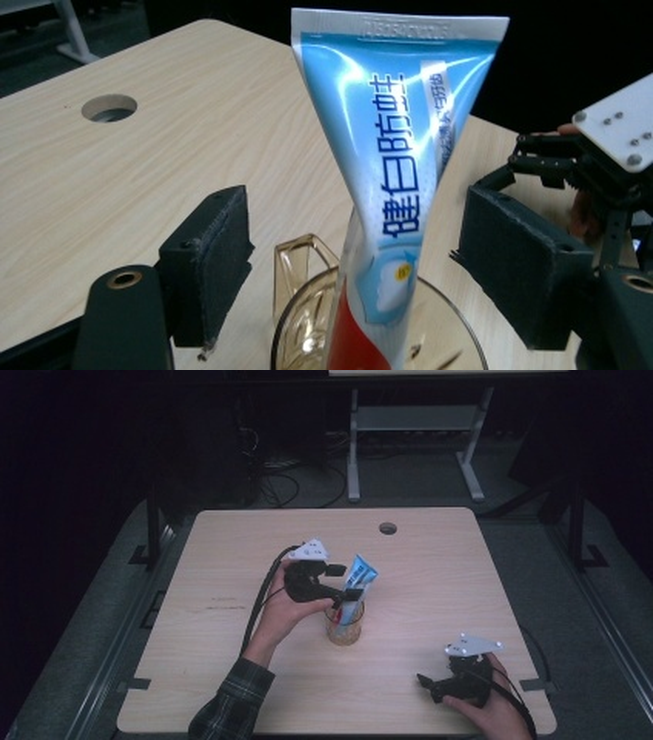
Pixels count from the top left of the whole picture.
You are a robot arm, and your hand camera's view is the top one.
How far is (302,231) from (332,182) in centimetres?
6.3

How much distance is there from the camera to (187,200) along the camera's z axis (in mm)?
271

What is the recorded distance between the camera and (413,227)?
87 mm

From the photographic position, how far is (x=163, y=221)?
10.04 inches

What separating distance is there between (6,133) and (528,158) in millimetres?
464

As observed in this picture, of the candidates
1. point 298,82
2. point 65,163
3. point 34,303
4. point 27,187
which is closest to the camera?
point 34,303

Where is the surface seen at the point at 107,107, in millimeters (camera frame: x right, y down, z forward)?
(-234, -83, 353)

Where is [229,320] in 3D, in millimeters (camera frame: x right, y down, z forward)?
(-62, 86, 213)

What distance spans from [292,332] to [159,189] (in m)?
0.20

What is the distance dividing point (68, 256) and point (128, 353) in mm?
230

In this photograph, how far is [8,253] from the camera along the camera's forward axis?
22.0 cm

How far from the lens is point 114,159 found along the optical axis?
290mm

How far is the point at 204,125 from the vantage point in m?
0.34

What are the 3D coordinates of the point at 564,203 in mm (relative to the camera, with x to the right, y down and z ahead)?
(247, 18, 345)

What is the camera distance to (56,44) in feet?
5.27

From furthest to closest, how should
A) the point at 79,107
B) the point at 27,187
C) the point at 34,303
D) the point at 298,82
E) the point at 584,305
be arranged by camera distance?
the point at 298,82
the point at 79,107
the point at 27,187
the point at 34,303
the point at 584,305

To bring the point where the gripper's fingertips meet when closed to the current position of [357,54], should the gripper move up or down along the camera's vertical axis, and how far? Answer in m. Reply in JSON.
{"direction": "up", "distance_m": 0.043}

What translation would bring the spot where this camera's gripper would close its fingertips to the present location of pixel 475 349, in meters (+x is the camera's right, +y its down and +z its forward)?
(0.047, 0.055, 0.014)

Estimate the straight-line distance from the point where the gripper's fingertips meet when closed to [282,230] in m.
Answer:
0.16

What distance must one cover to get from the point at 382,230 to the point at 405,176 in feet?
0.05

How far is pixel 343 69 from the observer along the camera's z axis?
0.09m

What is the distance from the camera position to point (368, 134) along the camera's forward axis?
8.7 cm

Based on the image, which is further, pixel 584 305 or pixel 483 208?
pixel 483 208

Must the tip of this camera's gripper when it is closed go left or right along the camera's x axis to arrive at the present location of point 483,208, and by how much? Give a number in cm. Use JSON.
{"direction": "right", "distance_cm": 3.4}

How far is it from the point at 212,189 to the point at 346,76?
22.2cm

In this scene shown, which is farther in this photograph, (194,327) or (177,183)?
(177,183)

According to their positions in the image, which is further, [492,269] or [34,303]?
[34,303]
